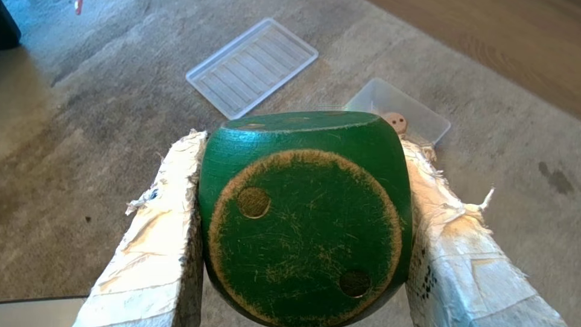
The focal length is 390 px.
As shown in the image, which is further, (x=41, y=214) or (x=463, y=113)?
(x=463, y=113)

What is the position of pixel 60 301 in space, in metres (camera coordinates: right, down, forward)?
(-0.269, 0.161, 0.429)

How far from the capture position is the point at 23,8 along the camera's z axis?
105.2cm

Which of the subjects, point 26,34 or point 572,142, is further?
point 26,34

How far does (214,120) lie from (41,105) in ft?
1.431

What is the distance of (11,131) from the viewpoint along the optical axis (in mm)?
854

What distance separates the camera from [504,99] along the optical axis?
85.9 cm

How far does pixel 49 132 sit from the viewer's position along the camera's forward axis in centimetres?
84.9

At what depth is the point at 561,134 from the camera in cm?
81.6

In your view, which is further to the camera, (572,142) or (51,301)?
(572,142)

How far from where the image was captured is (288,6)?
101.4cm

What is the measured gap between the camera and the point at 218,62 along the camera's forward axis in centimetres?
93.0

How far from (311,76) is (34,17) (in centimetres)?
80.1

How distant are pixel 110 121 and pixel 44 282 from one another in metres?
0.365

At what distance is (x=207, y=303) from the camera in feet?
2.043

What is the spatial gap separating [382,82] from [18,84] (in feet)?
2.869

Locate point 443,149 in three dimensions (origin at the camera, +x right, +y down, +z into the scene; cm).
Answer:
(30.8, -2.8, 80.1)

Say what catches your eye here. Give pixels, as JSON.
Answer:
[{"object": "tan die", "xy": [394, 122]}, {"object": "green die", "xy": [303, 218]}, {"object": "clear box", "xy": [425, 122]}]
